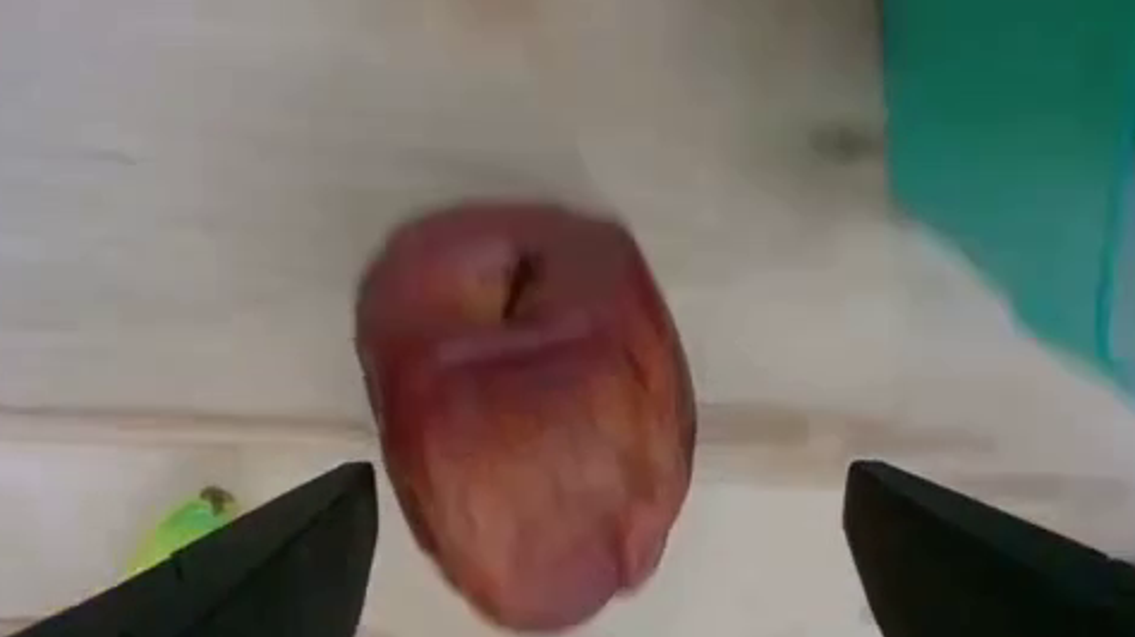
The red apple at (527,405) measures 5 centimeters across.
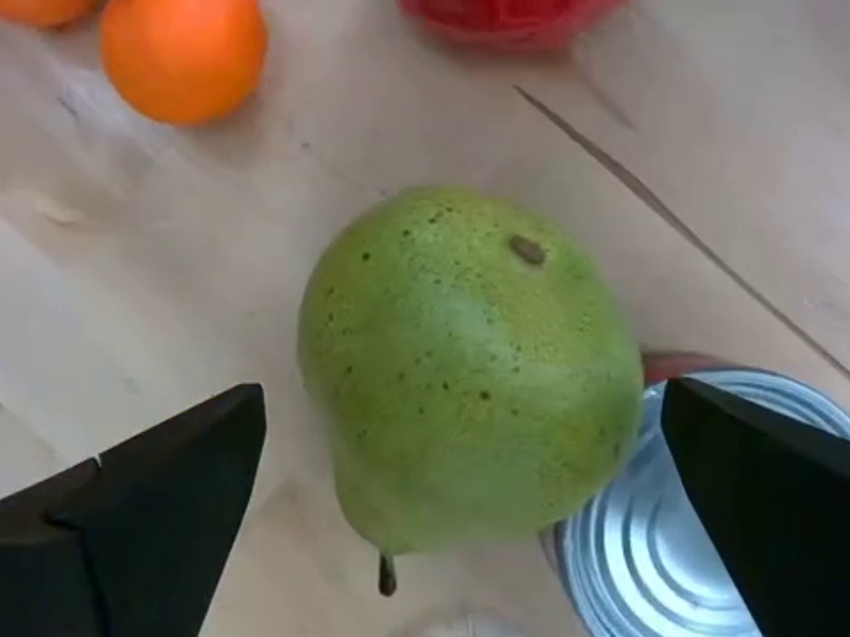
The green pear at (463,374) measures 6 centimeters across.
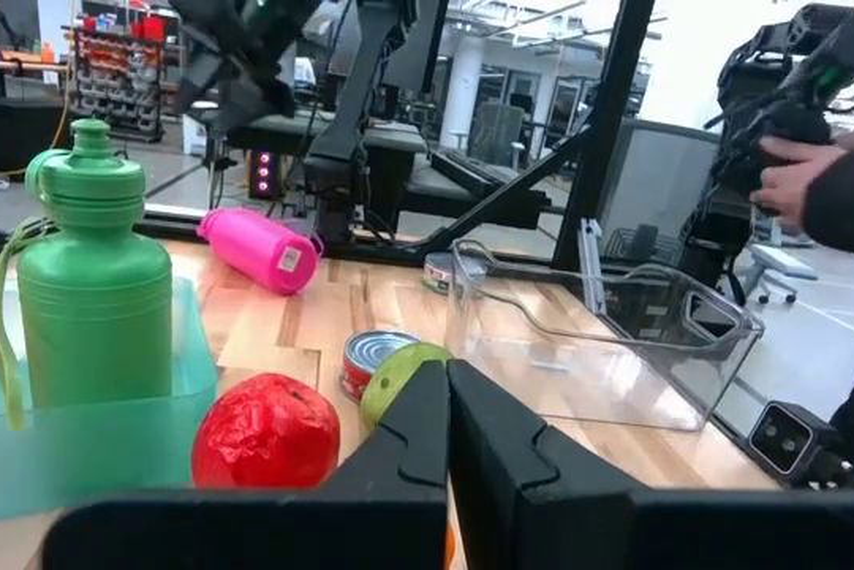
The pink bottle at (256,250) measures 7 centimeters across.
